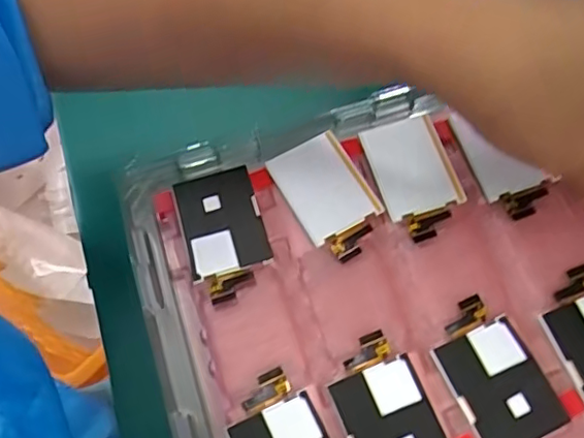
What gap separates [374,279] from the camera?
261mm

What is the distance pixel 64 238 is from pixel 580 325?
2.541ft

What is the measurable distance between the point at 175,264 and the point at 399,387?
10.7cm

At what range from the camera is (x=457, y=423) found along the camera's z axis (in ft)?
0.79

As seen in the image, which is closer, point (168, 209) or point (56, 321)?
point (168, 209)

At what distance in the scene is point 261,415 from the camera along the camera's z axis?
23.5cm

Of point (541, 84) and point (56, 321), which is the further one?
point (56, 321)

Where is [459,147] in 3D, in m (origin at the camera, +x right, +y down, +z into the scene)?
(0.076, -0.033, 0.280)

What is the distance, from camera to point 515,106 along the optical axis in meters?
0.19

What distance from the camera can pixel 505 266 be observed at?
0.854 feet

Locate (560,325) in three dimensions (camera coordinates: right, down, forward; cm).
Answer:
(10.7, 4.3, 24.5)

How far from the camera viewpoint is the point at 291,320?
0.837 feet

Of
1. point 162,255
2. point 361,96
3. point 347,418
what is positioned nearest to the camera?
point 347,418

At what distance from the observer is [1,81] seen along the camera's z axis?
8.53 inches

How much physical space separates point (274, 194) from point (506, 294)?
10.8 centimetres

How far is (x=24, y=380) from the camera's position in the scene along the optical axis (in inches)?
10.46

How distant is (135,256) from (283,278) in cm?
6.5

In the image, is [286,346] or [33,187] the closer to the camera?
[286,346]

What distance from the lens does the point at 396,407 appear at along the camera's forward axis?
0.774 ft

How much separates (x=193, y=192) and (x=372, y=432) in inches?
4.90

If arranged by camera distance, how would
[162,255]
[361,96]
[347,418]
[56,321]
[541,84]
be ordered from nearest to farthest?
[541,84] → [347,418] → [162,255] → [361,96] → [56,321]

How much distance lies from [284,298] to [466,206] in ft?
0.29

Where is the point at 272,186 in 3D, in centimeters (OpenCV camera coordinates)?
(-0.9, -1.5, 27.8)
